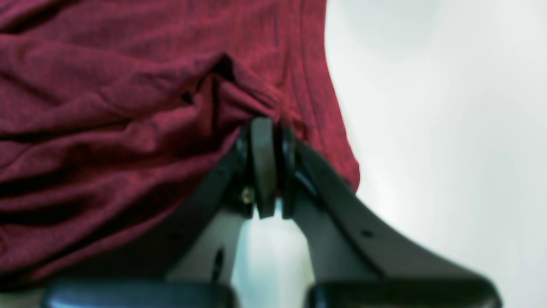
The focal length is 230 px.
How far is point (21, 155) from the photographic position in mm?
113

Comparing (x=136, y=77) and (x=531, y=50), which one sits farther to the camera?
(x=531, y=50)

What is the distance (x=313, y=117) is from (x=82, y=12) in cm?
14.9

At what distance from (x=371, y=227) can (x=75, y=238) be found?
0.421ft

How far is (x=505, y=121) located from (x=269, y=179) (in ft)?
0.635

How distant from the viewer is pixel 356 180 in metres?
0.133

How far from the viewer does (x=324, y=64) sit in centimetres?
14.9

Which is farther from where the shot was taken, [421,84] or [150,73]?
[421,84]

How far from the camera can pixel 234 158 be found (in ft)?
0.309

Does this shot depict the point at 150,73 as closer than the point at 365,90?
Yes

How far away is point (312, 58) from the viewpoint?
0.485 feet

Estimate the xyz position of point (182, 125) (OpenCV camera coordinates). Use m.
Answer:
(-0.048, -0.015, 0.123)

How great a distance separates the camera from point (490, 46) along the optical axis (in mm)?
188

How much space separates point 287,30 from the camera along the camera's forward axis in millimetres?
151

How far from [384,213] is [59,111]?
0.615ft

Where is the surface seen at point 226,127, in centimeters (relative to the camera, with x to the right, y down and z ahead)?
(-2.7, -1.5, 13.0)

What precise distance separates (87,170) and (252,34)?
12.1 cm

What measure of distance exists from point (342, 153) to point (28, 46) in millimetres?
182

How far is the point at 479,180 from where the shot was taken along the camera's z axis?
15.7cm

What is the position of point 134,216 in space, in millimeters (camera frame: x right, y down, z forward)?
(-70, 31, 116)

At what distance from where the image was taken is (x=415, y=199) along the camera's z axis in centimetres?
14.7
